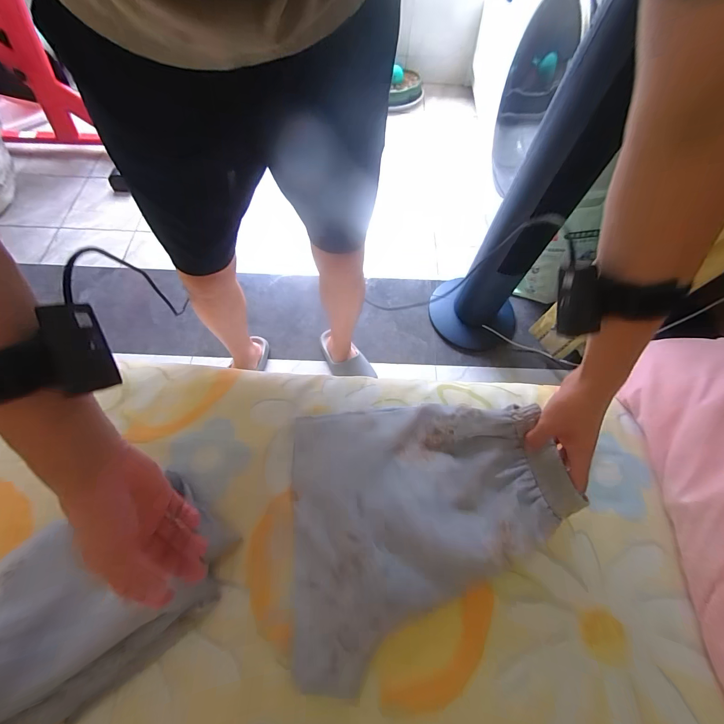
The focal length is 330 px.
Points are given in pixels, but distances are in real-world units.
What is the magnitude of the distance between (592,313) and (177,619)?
1.888 feet

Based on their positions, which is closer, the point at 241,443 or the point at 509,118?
the point at 241,443

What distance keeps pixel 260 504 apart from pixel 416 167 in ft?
6.461

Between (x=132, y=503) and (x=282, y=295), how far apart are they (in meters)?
0.945

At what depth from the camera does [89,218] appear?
1.358 m

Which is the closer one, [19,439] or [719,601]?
[19,439]

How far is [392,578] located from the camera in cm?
39.7

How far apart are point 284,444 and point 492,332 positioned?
836 millimetres

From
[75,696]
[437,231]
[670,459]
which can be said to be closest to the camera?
[75,696]

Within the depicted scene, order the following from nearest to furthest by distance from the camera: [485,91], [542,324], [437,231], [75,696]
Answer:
[75,696] → [542,324] → [485,91] → [437,231]

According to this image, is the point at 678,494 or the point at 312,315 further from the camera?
the point at 312,315

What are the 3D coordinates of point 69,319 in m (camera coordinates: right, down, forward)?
(-0.215, -0.032, 0.243)

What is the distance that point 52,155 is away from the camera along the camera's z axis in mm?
1550

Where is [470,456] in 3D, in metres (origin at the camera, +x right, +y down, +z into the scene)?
(0.155, 0.135, 0.470)

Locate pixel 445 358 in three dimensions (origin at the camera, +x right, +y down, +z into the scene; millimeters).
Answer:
(271, -11, 1080)

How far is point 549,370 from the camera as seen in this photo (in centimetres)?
107.3

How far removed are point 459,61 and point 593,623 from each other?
2234 mm

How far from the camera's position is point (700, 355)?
53.4 cm

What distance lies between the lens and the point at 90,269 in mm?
1153

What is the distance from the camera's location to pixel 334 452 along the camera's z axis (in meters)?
0.474

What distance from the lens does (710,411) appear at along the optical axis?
473 millimetres

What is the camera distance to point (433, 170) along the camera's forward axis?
1850 millimetres

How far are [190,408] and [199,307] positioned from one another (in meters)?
0.253
